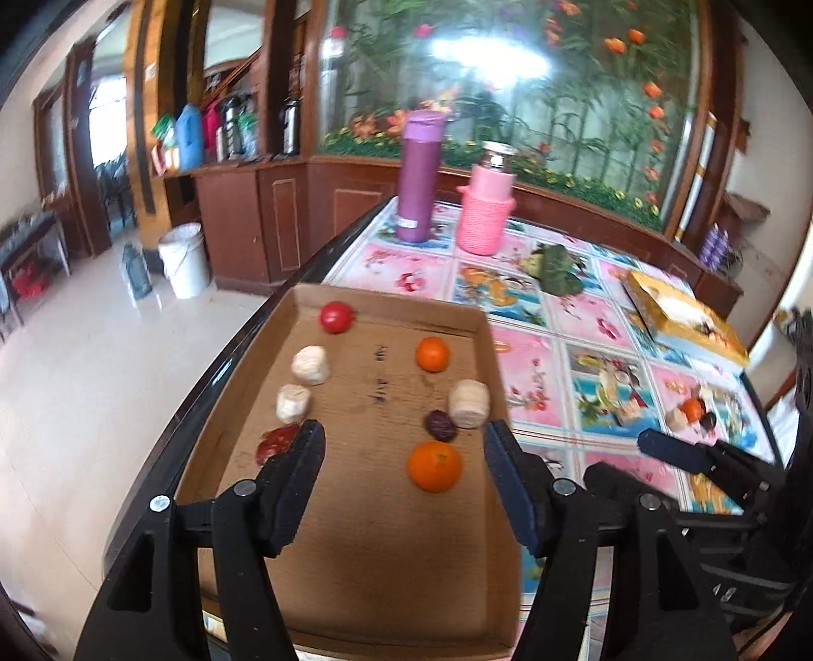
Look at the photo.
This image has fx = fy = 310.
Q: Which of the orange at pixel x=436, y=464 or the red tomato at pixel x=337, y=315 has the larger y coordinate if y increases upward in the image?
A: the red tomato
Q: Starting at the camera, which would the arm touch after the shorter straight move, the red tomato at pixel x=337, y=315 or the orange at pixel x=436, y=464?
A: the orange
